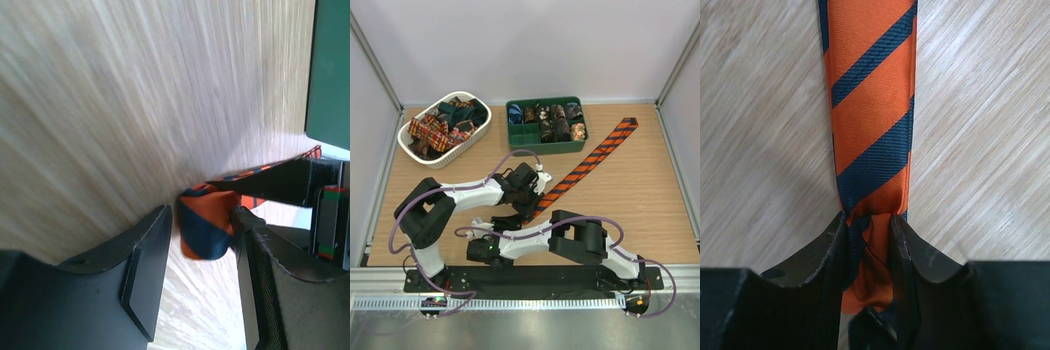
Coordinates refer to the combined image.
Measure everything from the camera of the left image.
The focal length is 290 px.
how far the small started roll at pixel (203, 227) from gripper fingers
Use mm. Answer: That's about 10 millimeters.
